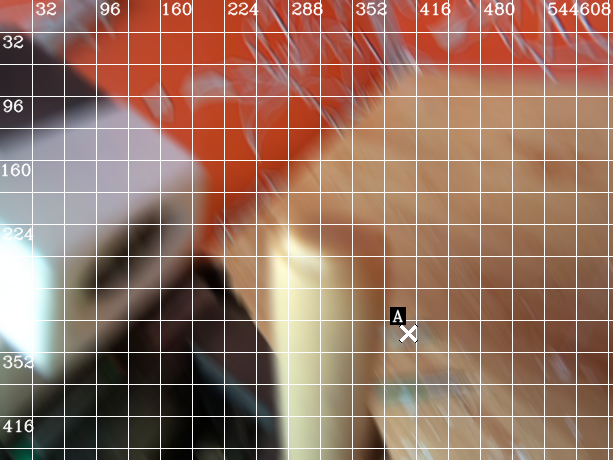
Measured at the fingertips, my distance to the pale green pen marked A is thirty-three centimetres.
